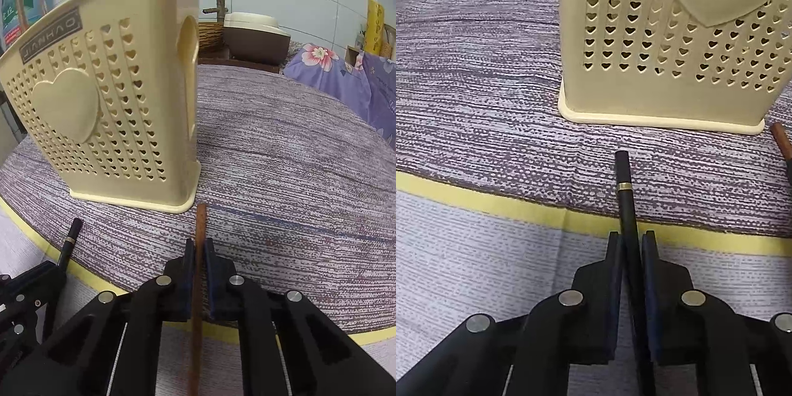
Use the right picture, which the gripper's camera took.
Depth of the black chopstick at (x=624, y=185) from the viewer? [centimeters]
About 14.5 cm.
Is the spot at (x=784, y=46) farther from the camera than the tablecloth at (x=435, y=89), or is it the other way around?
The tablecloth at (x=435, y=89).
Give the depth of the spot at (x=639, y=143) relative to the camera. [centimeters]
About 16.3 cm.
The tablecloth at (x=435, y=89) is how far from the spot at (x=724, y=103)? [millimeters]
About 188 mm.
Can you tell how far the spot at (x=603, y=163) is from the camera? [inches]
About 6.1 in.
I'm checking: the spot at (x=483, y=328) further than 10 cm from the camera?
No.
